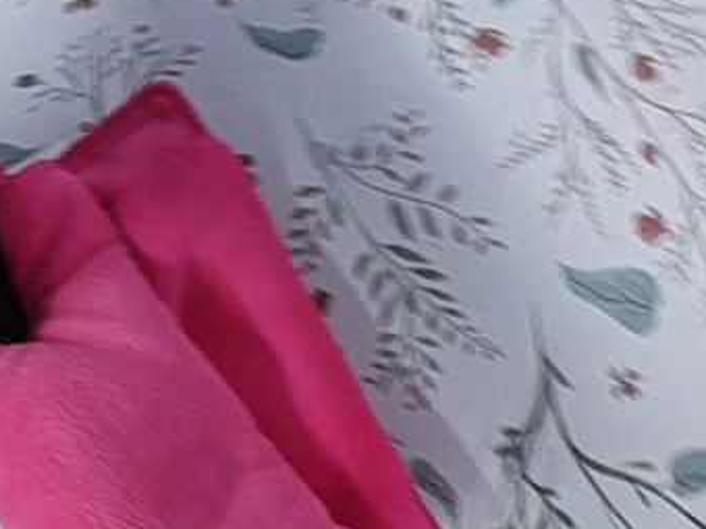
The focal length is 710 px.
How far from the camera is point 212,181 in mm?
189

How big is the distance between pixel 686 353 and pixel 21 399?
182 millimetres

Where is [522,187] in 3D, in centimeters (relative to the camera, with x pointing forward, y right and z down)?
(21.0, 5.1, -2.4)

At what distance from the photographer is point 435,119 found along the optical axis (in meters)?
0.215

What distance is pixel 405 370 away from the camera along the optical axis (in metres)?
0.198

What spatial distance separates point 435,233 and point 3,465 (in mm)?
133

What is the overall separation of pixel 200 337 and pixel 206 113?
0.251 ft

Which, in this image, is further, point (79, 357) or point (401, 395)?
point (401, 395)

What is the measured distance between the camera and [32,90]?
0.726ft

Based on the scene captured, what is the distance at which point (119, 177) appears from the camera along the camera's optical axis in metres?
0.189

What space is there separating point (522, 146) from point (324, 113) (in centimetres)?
6.1

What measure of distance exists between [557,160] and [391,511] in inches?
4.58

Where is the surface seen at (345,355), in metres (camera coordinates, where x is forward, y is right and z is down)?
(0.199, -0.002, 0.026)

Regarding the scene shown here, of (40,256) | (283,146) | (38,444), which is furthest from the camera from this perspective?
(283,146)

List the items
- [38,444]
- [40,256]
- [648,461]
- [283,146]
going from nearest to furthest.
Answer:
[38,444] < [40,256] < [648,461] < [283,146]

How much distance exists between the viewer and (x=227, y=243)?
7.30 inches

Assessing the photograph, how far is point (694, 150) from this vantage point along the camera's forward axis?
212mm

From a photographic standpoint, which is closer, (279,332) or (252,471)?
(252,471)

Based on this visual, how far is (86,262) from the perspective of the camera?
172mm

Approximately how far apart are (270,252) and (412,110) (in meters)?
0.066

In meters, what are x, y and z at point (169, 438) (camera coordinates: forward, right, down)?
(0.142, -0.039, 0.036)

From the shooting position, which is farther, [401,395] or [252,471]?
[401,395]

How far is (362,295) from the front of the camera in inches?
7.98
